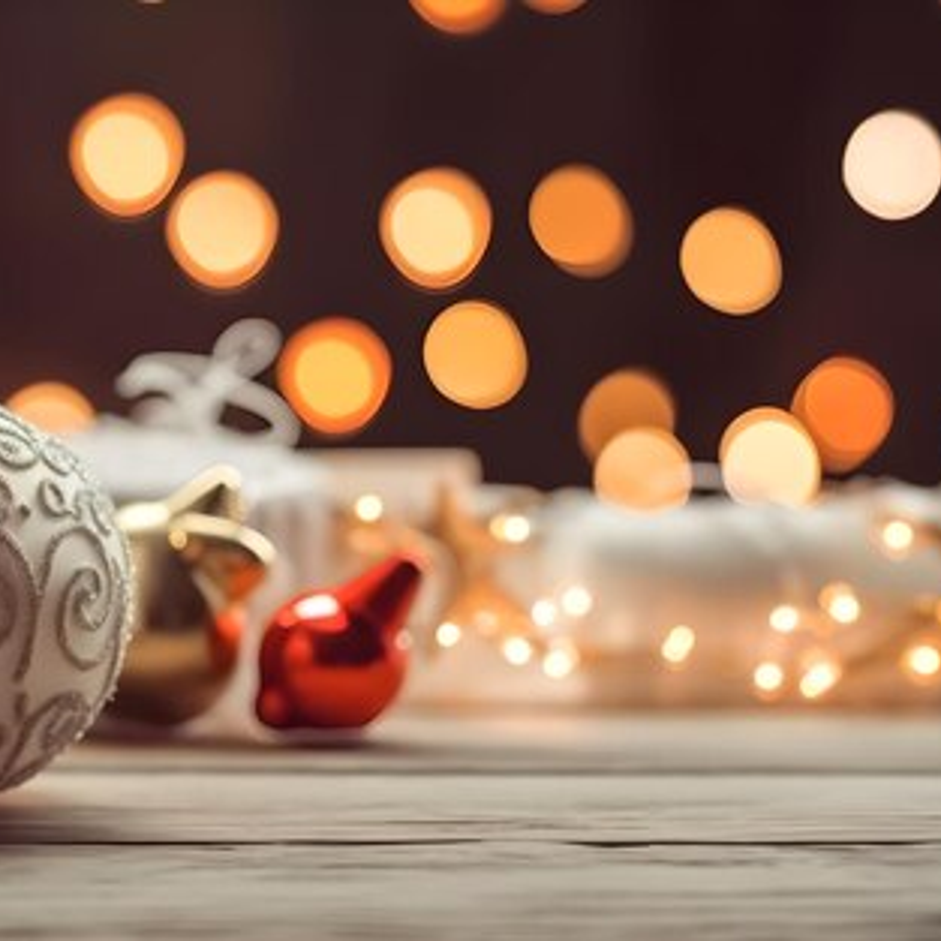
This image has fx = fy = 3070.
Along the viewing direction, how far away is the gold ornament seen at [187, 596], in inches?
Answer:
The camera is 26.0 inches from the gold ornament seen at [187, 596].
